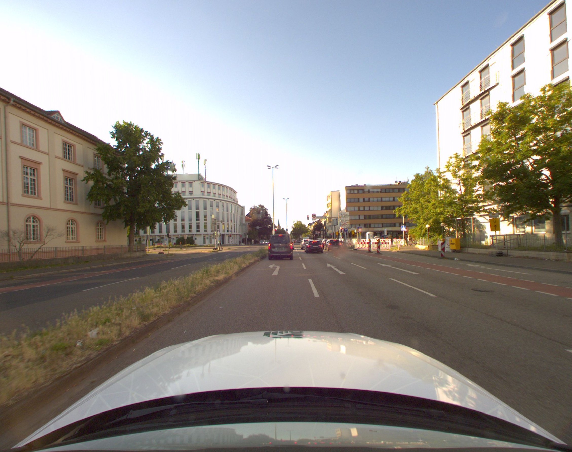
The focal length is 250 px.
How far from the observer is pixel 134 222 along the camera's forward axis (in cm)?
2810

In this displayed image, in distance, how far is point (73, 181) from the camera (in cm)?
2450

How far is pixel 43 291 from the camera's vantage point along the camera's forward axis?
26.9 ft

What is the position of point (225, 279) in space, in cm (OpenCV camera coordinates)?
(-217, 191, 866)

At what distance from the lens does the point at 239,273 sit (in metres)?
10.9

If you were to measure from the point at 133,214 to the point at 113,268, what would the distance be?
1442 cm

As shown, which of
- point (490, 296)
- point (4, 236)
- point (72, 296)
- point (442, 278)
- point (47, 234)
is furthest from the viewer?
point (47, 234)

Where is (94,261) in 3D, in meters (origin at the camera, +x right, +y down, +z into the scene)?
(-16.93, 3.11, 21.11)

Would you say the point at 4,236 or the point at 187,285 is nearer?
the point at 187,285

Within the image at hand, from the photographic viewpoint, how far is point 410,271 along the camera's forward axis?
35.7 feet

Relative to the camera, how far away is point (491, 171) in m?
15.5

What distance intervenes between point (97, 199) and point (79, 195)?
129 inches

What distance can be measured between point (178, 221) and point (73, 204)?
56146 millimetres

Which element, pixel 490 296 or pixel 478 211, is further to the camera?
pixel 478 211

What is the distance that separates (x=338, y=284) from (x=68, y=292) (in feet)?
28.9

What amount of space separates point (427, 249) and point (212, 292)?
2598 cm

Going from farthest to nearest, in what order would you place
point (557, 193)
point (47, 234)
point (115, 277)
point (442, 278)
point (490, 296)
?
point (47, 234)
point (557, 193)
point (115, 277)
point (442, 278)
point (490, 296)

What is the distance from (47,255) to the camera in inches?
828

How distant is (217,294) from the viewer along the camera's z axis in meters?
6.87

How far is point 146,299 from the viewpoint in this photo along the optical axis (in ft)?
16.5

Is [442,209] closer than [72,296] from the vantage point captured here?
No

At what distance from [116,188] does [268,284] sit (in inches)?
965

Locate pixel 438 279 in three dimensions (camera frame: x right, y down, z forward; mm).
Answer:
(5510, 1912, 8915)
